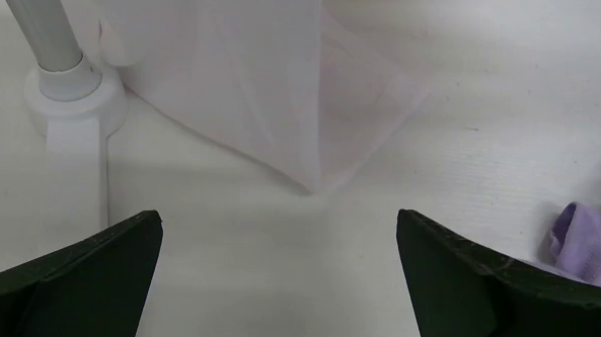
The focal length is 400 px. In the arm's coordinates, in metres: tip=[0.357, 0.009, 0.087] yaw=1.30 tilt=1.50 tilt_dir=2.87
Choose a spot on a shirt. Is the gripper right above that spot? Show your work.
Shirt: at (585, 243)
Going straight down, the gripper lands at: (273, 284)
Error right in the picture ≈ 0.167 m
Error up in the picture ≈ 0.018 m
Picture right, in the arm's axes = (cos(yaw), sin(yaw)) = (cos(1.30), sin(1.30)) = (0.267, 0.964)
Picture up, in the arm's axes = (-sin(yaw), cos(yaw)) = (-0.964, 0.267)
Move = error right · picture right + error up · picture up = 0.167 · (0.267, 0.964) + 0.018 · (-0.964, 0.267) = (0.027, 0.166) m
Target = tip + move = (0.357, 0.009) + (0.027, 0.166) = (0.384, 0.175) m
Length of the move = √(0.027² + 0.166²) = 0.168 m
Lined up (within 0.02 m)? 0.168 ≥ 0.02, so no
